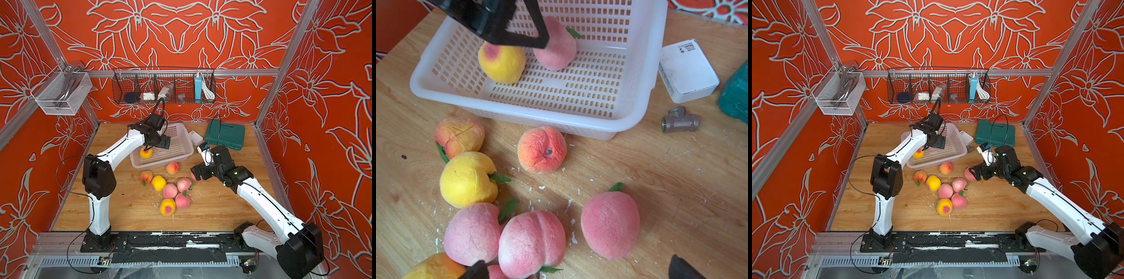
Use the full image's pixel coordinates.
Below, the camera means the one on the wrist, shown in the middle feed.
### Which direction along each gripper axis, and how far, to get the fingertips on the metal tee fitting located at x=679, y=122? Tell me briefly.
15.1 cm to the right, 1.2 cm up and 22.0 cm forward.

### The basket located at x=537, y=115 - up or down from the tool axis in the wrist image? Answer in a sentence.
It's up.

### What's the along-axis gap between the gripper tips and the basket located at x=537, y=115? Answer in a sentence.
That'd be 16.2 cm.

### Does reaching the lone pink peach located at x=609, y=225 mean moving the hand left or right? Tell me briefly.
Right, I think.

### How far forward is the lone pink peach located at x=609, y=225, measured from the fingertips along where the gripper points? Tell me briefly.
9.4 cm along the approach axis.

### Tell me the sideways offset of the basket located at x=537, y=115 relative to the end effector. Tell me briefly.
Maybe 5.2 cm to the left.

